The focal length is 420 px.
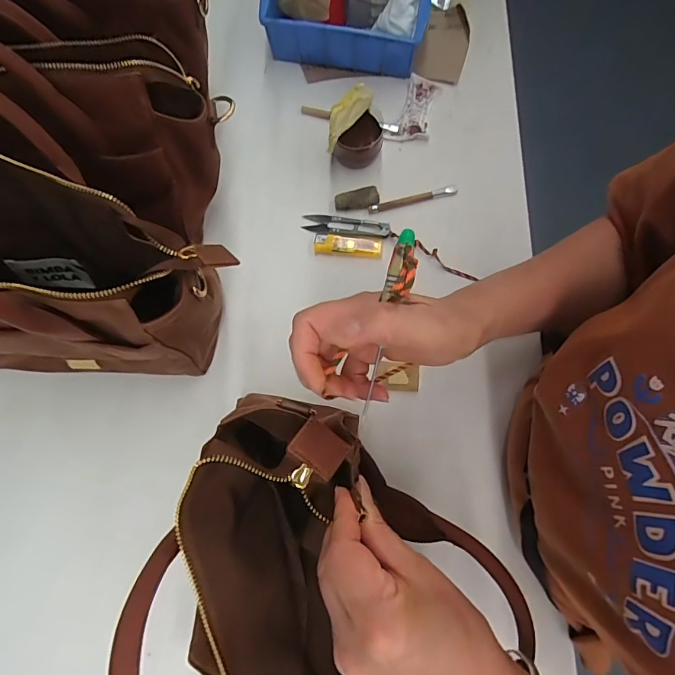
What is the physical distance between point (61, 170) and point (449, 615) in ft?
1.260

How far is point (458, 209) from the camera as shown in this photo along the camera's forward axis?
497mm

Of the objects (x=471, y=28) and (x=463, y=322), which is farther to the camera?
(x=471, y=28)

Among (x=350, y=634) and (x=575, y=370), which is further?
(x=575, y=370)

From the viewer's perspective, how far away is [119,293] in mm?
276

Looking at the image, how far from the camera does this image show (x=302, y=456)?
0.896ft

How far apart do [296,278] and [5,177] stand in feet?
0.862

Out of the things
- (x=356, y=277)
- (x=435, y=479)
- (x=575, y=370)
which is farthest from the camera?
(x=356, y=277)

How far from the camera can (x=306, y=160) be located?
524mm

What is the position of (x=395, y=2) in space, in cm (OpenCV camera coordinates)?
(7.1, -41.1, 49.0)

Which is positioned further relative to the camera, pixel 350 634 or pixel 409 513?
pixel 409 513

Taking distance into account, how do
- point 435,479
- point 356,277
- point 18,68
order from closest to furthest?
1. point 18,68
2. point 435,479
3. point 356,277

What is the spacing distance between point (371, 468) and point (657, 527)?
179 mm

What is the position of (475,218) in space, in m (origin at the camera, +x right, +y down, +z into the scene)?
(0.168, -0.145, 0.495)

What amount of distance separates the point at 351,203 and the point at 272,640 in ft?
1.358

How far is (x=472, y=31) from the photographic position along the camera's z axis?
1.777ft

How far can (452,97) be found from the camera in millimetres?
533

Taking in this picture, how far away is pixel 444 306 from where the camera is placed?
0.249 meters

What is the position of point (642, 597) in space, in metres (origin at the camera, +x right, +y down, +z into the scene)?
(0.150, 0.127, 0.206)

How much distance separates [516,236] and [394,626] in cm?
42.1

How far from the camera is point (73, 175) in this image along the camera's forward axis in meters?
0.327

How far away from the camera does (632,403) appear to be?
0.702 feet

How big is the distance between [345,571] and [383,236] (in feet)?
1.180
